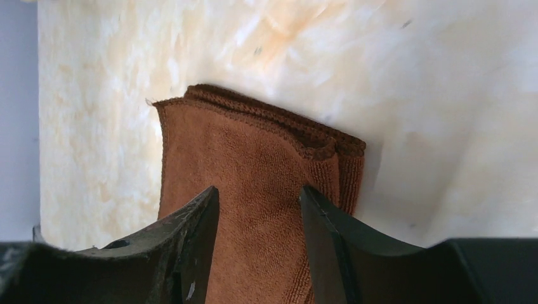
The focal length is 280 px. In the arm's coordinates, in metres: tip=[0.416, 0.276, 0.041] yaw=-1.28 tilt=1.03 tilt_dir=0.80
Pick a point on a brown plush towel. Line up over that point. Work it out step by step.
Brown plush towel: pixel (243, 147)
Where the gripper would land: (280, 188)
Error right in the picture ~ -0.028 m
Error up in the picture ~ 0.024 m
Picture right, in the arm's axes = (cos(yaw), sin(yaw)) = (cos(-1.28), sin(-1.28)) = (0.287, -0.958)
Picture up, in the arm's axes = (-sin(yaw), cos(yaw)) = (0.958, 0.287)
Move = error right * picture right + error up * picture up = -0.028 * (0.287, -0.958) + 0.024 * (0.958, 0.287) = (0.015, 0.034) m
New position = tip + move = (0.416, 0.276) + (0.015, 0.034) = (0.431, 0.310) m
Length of the move = sqrt(0.015**2 + 0.034**2) = 0.037 m
Lined up before moving (within 0.02 m)? 0.037 >= 0.02, so no
